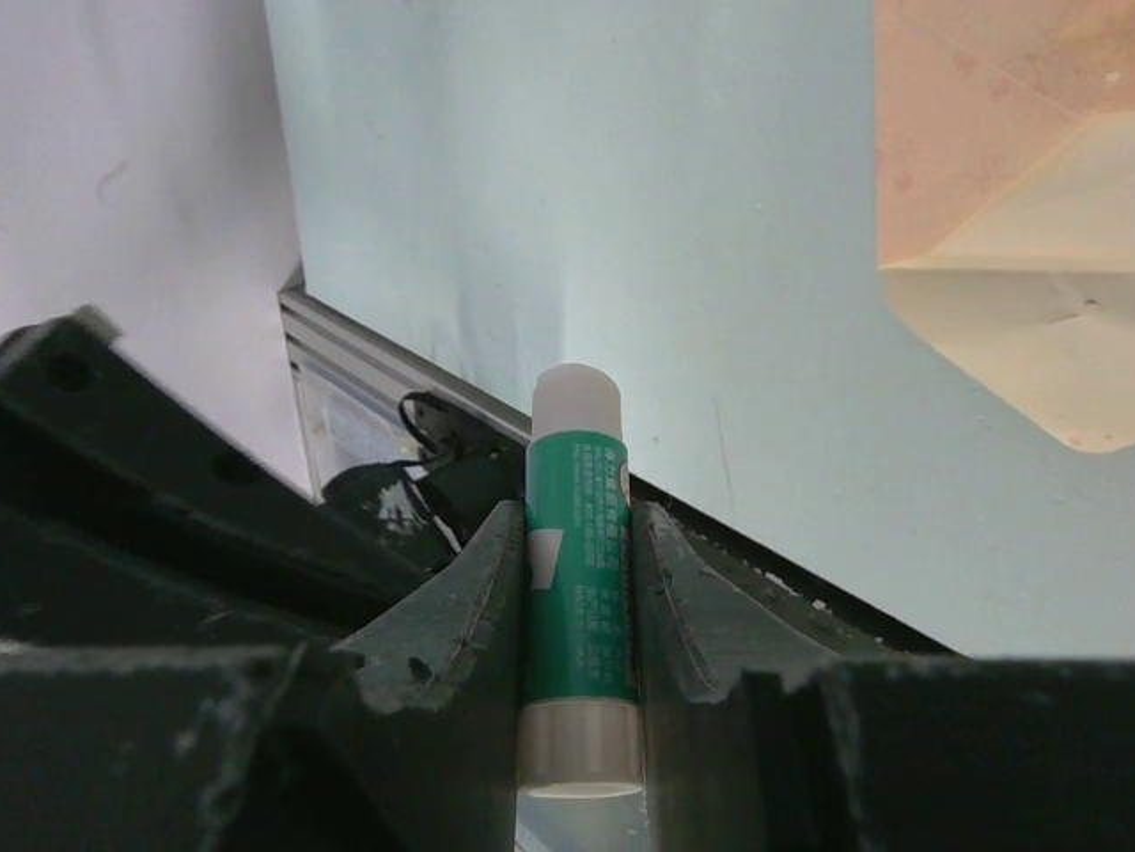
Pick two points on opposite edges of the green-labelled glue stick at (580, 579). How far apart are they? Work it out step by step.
Actual size ≈ 7.6 cm
Edges: (580, 366), (580, 796)
Apparent size = 796 - 366 = 430 px
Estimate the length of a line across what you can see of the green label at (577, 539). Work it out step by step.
Actual size ≈ 4.6 cm
Edges: (576, 432), (580, 696)
Apparent size = sqrt((580 - 576)^2 + (696 - 432)^2) = 264 px
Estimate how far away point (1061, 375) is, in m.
0.27
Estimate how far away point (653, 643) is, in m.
0.10
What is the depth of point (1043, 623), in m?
0.32
